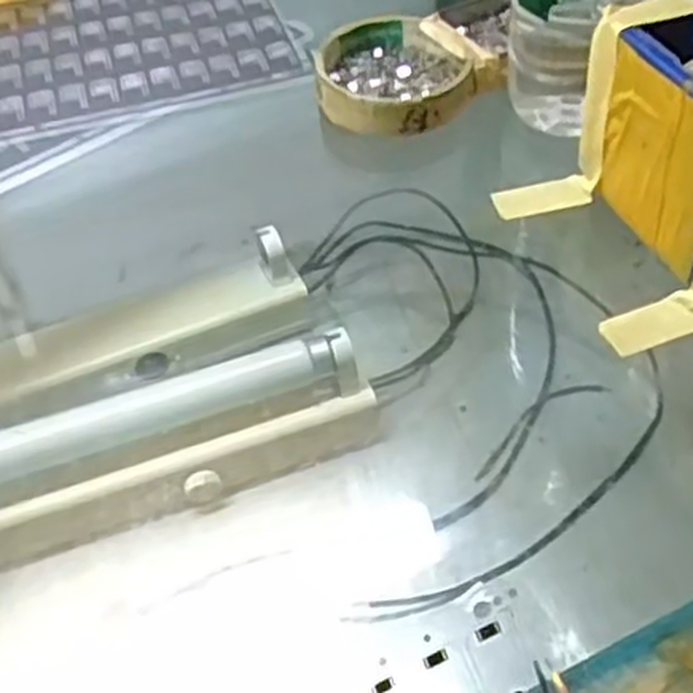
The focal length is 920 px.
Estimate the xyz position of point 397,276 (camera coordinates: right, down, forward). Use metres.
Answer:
(0.035, -0.048, 0.629)

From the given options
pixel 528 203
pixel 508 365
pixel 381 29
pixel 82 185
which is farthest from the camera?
pixel 82 185

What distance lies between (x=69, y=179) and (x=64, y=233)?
3.8 cm

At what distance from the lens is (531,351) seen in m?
0.588

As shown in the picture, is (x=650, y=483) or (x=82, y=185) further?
(x=82, y=185)

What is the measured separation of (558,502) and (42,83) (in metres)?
0.371

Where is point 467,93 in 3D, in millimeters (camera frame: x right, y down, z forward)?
(63, -132, 472)

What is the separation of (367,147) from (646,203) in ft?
0.554

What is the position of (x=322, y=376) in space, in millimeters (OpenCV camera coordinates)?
(-13, 16, 510)

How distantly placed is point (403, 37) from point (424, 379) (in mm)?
207

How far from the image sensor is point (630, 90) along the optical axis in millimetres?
369

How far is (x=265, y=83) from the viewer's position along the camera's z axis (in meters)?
0.511

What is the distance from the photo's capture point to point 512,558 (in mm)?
489

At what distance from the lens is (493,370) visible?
0.582 meters

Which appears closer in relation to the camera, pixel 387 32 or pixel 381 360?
pixel 387 32

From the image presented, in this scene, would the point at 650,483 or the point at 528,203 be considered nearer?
the point at 528,203

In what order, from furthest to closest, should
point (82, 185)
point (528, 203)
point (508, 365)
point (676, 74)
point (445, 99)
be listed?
point (82, 185) > point (508, 365) > point (445, 99) > point (528, 203) > point (676, 74)

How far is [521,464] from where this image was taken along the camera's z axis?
531 mm

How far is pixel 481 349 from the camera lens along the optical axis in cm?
59.3

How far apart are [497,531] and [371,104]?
0.235 m

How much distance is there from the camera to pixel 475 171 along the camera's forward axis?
2.085ft

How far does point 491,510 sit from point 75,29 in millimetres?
379

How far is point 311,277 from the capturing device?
64.3cm
